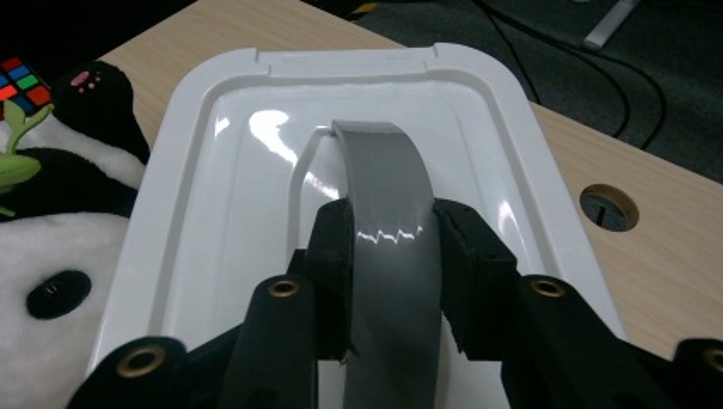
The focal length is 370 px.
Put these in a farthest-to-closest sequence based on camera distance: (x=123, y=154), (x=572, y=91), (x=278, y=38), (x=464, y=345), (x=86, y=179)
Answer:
(x=572, y=91)
(x=278, y=38)
(x=123, y=154)
(x=86, y=179)
(x=464, y=345)

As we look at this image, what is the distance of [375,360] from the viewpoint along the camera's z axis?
8.5 centimetres

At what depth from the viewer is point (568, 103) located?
1.288 meters

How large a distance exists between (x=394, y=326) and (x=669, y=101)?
5.454 ft

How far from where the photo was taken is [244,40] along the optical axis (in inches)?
17.87

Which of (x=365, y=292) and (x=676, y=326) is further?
(x=676, y=326)

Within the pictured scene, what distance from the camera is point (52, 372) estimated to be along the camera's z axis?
0.183 m

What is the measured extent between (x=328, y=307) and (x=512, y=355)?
0.120 feet

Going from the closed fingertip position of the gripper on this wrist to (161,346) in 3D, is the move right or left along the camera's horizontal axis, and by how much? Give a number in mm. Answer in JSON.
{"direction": "left", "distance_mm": 41}

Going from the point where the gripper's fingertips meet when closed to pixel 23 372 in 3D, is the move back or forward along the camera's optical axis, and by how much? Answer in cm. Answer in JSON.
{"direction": "forward", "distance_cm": 6.3}

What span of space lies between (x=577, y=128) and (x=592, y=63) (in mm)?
1300

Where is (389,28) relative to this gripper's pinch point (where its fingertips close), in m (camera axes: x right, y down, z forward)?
(0.110, -0.728, 1.402)

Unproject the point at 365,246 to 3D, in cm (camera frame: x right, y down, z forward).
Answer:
(0.1, 1.0, 8.8)

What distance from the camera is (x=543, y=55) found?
4.660 feet

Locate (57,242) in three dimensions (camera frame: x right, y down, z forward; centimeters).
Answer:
(-16.3, 2.1, 19.8)

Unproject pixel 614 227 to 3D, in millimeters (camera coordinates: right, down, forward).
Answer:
(222, 20, 322)

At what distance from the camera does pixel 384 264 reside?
0.286ft

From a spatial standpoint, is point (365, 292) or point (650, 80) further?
point (650, 80)

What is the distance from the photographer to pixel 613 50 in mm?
1436

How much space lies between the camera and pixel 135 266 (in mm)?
137

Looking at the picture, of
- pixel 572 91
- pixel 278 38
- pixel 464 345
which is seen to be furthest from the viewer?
pixel 572 91

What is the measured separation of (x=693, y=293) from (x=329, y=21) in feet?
1.523

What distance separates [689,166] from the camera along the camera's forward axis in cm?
114.6

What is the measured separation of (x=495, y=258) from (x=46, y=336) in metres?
0.221

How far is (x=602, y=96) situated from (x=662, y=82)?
253 millimetres

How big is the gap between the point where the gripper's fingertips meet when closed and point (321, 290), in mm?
44

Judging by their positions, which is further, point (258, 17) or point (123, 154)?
point (258, 17)
